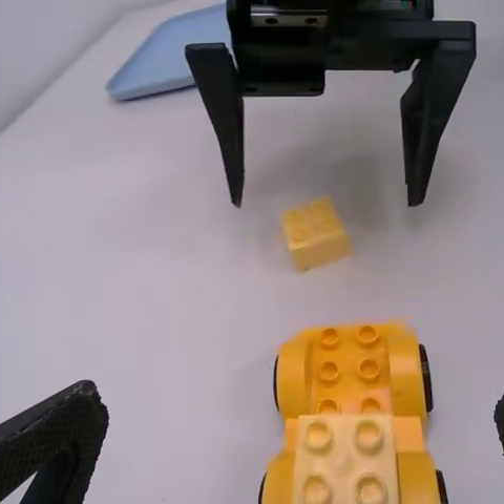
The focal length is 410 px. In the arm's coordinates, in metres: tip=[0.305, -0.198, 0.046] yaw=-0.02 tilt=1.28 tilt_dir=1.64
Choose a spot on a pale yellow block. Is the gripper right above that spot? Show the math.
Pale yellow block: pixel (345, 461)
Where the gripper would land: (340, 471)
Offset right in the picture ≈ 0.002 m
Offset up in the picture ≈ 0.003 m
Picture right, in the arm's axes = (cos(yaw), sin(yaw)) = (cos(-0.02), sin(-0.02)) = (1.000, -0.020)
Picture up, in the arm's axes = (-sin(yaw), cos(yaw)) = (0.020, 1.000)
Move = offset right × picture right + offset up × picture up = 0.002 × (1.000, -0.020) + 0.003 × (0.020, 1.000) = (0.002, 0.003) m
New position = tip + move = (0.305, -0.198) + (0.002, 0.003) = (0.307, -0.195) m
Distance to move = √(0.002² + 0.003²) = 0.004 m
Lined up (within 0.02 m)? 0.004 < 0.02, so yes
